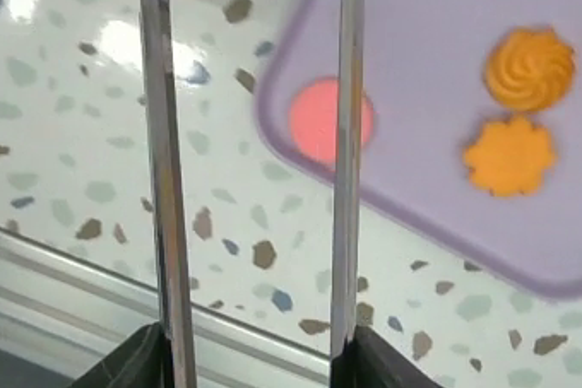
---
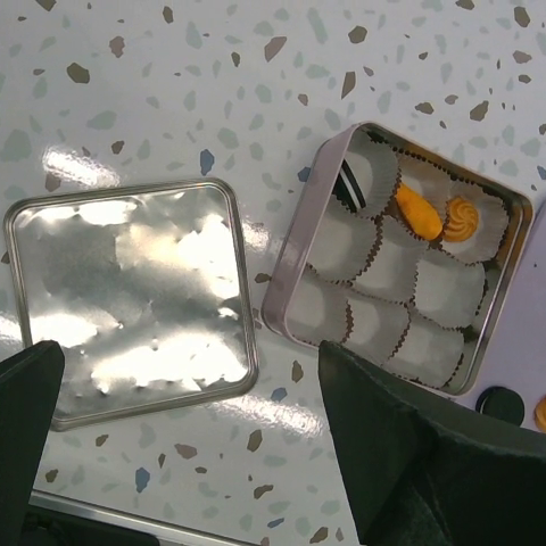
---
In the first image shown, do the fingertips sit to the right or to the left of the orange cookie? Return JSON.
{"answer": "left"}
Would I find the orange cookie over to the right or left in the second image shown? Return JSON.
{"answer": "right"}
